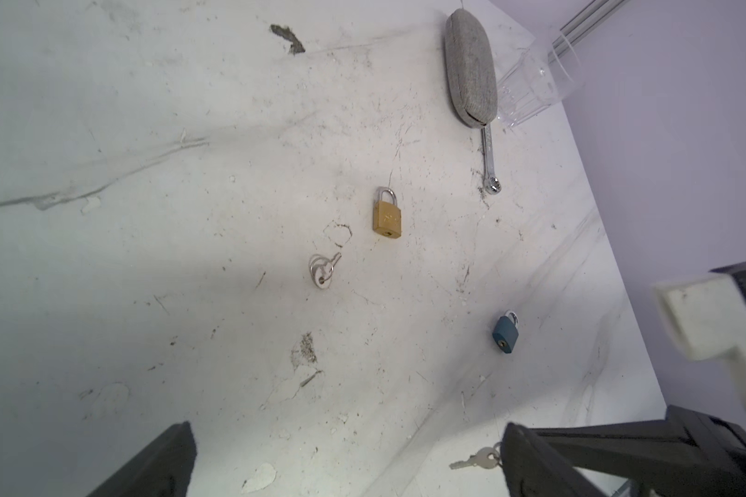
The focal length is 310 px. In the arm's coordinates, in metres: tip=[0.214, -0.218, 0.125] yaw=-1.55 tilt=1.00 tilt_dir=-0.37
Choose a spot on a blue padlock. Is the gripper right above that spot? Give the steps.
Blue padlock: at (506, 333)
Where the gripper would land: (253, 434)
Gap right in the picture ~ 0.231 m
Gap up in the picture ~ 0.076 m
Picture right, in the arm's axes = (cos(yaw), sin(yaw)) = (cos(-1.55), sin(-1.55)) = (0.021, -1.000)
Picture up, in the arm's axes = (-sin(yaw), cos(yaw)) = (1.000, 0.021)
Move = gap right * picture right + gap up * picture up = 0.231 * (0.021, -1.000) + 0.076 * (1.000, 0.021) = (0.081, -0.229) m
Target = tip + move = (0.214, -0.218) + (0.081, -0.229) = (0.295, -0.447) m
Distance to move = sqrt(0.081**2 + (-0.229)**2) = 0.243 m
Lined up (within 0.02 m)? 0.243 >= 0.02, so no
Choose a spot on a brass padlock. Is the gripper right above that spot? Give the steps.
Brass padlock: at (385, 215)
Where the gripper would land: (253, 434)
Gap right in the picture ~ 0.086 m
Gap up in the picture ~ 0.151 m
Picture right, in the arm's axes = (cos(yaw), sin(yaw)) = (cos(-1.55), sin(-1.55)) = (0.021, -1.000)
Picture up, in the arm's axes = (-sin(yaw), cos(yaw)) = (1.000, 0.021)
Move = gap right * picture right + gap up * picture up = 0.086 * (0.021, -1.000) + 0.151 * (1.000, 0.021) = (0.153, -0.083) m
Target = tip + move = (0.214, -0.218) + (0.153, -0.083) = (0.367, -0.301) m
Distance to move = sqrt(0.153**2 + (-0.083)**2) = 0.174 m
Lined up (within 0.02 m)? 0.174 >= 0.02, so no
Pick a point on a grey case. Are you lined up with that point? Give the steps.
Grey case: at (468, 53)
Where the gripper would land: (253, 434)
Gap right in the picture ~ 0.195 m
Gap up in the picture ~ 0.379 m
Picture right, in the arm's axes = (cos(yaw), sin(yaw)) = (cos(-1.55), sin(-1.55)) = (0.021, -1.000)
Picture up, in the arm's axes = (-sin(yaw), cos(yaw)) = (1.000, 0.021)
Move = gap right * picture right + gap up * picture up = 0.195 * (0.021, -1.000) + 0.379 * (1.000, 0.021) = (0.383, -0.187) m
Target = tip + move = (0.214, -0.218) + (0.383, -0.187) = (0.597, -0.405) m
Distance to move = sqrt(0.383**2 + (-0.187)**2) = 0.426 m
Lined up (within 0.02 m)? 0.426 >= 0.02, so no
